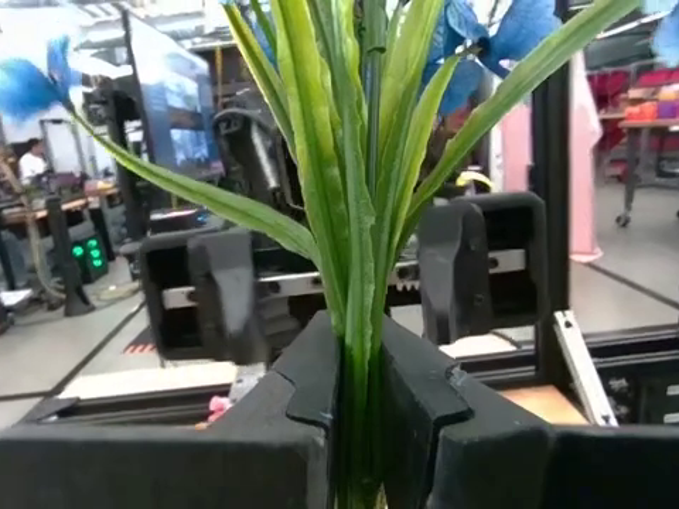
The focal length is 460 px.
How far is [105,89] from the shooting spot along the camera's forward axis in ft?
3.81

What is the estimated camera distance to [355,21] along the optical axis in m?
0.10

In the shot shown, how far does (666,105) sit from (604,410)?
4.96 meters

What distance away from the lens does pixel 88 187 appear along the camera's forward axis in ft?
15.53

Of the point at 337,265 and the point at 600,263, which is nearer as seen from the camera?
the point at 337,265

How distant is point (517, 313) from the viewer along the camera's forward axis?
215mm

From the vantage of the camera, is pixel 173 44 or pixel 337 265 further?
pixel 173 44

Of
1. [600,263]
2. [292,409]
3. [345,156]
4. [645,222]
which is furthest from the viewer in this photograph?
[645,222]

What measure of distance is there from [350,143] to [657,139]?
6.06 m

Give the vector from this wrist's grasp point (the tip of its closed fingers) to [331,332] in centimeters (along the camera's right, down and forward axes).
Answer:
(-0.5, -0.4, -1.8)

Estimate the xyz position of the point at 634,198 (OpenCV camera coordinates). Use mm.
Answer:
(3359, -638, 5415)

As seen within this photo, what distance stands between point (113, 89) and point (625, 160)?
548.8cm

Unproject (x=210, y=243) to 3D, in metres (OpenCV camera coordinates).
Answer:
(-0.056, -0.005, 0.195)

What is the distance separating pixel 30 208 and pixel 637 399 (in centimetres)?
478.6

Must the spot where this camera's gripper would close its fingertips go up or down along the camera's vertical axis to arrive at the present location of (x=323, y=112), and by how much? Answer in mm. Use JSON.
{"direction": "up", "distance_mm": 50}

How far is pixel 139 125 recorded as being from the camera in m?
1.19

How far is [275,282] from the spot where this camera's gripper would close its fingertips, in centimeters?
10.7

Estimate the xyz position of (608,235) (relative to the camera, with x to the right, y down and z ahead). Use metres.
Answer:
(2.601, -0.184, 4.578)

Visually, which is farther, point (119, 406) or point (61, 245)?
point (61, 245)

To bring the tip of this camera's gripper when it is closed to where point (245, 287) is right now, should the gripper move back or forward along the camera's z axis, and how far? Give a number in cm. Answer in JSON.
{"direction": "forward", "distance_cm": 7.7}

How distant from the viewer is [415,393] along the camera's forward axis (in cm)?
7.0

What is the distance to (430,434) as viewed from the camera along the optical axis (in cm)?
6.5

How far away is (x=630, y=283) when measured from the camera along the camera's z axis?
10.902 feet

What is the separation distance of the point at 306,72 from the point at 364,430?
0.07 m

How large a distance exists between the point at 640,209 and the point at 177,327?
6.18 metres

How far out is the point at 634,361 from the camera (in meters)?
0.64

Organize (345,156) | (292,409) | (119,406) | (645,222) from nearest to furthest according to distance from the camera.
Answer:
(292,409)
(345,156)
(119,406)
(645,222)
